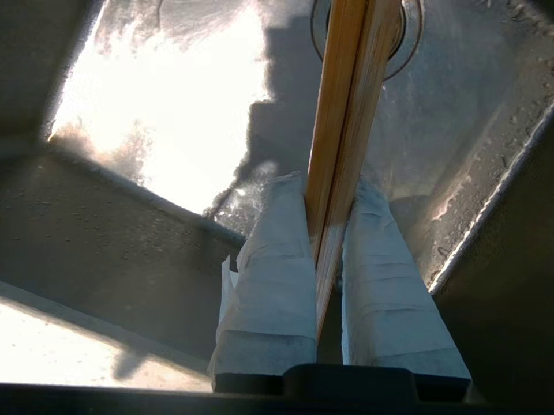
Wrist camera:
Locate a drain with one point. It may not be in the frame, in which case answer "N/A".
(406,41)

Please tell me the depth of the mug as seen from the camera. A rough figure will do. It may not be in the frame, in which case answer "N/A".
N/A

